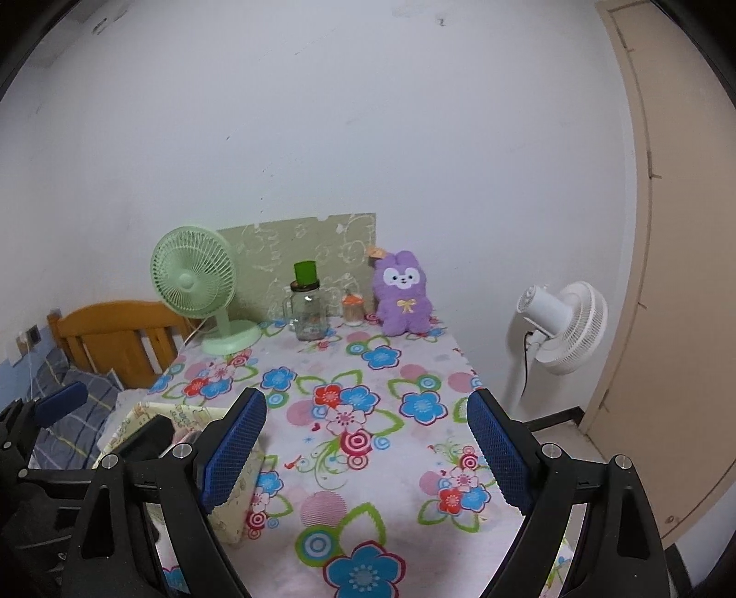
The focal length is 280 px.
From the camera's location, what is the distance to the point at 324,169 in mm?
656

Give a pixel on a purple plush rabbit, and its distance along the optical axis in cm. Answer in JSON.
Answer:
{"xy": [405, 295], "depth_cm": 67.5}

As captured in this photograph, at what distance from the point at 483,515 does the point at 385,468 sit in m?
0.147

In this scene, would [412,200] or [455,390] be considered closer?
[455,390]

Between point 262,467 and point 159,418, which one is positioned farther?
point 262,467

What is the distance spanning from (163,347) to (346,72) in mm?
1016

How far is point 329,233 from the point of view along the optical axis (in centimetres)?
72.6

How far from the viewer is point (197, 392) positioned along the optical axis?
0.499m

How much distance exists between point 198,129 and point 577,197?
47.29 inches

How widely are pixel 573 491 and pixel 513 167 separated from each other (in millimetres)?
867

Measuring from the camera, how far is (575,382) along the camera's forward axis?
1036 millimetres

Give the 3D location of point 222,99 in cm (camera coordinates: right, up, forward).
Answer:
(-39.4, 59.5, 53.4)

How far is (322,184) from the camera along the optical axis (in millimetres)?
672

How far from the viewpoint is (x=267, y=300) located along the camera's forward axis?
788 mm

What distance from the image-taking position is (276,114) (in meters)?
0.579

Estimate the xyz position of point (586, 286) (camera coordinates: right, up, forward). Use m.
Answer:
(0.631, 0.083, 0.625)

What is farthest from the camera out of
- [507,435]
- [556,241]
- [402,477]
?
[556,241]

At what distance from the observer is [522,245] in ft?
2.512
